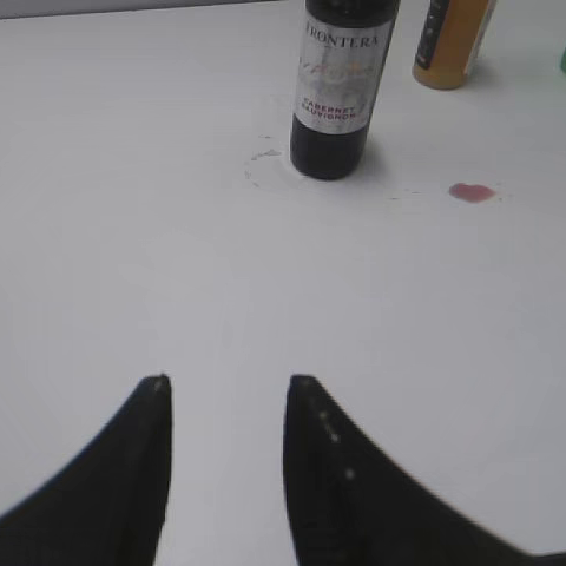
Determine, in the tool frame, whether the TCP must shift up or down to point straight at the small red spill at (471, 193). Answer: To aim directly at the small red spill at (471, 193), the end effector must shift, in its own frame, down.
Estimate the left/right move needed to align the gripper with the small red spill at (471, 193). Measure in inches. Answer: 7.5 in to the right to line up with the small red spill at (471, 193).
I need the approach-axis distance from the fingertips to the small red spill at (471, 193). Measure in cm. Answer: Still 33.7 cm.
